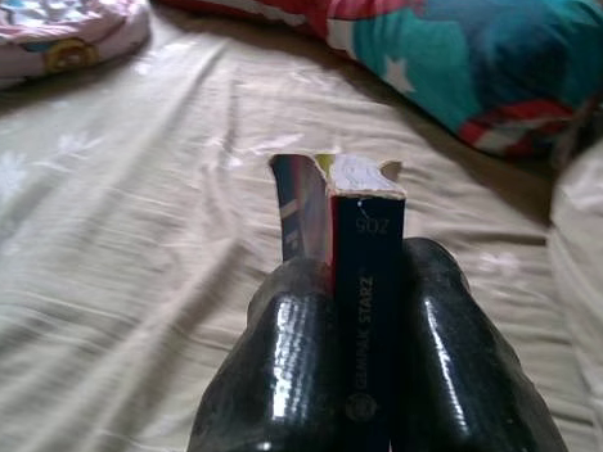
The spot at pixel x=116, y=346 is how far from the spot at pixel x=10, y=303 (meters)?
I'd say 0.105 m.
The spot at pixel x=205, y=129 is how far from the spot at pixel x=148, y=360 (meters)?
I'd say 0.356 m.
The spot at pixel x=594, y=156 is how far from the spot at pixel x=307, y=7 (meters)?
I'd say 0.510 m.
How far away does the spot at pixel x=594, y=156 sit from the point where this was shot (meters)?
Approximately 0.533 m.
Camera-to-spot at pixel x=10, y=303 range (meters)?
Looks like 0.443 m.
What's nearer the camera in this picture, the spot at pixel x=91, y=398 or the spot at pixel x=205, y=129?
Pretty sure it's the spot at pixel x=91, y=398.
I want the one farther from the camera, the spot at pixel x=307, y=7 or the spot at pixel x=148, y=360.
Farther: the spot at pixel x=307, y=7
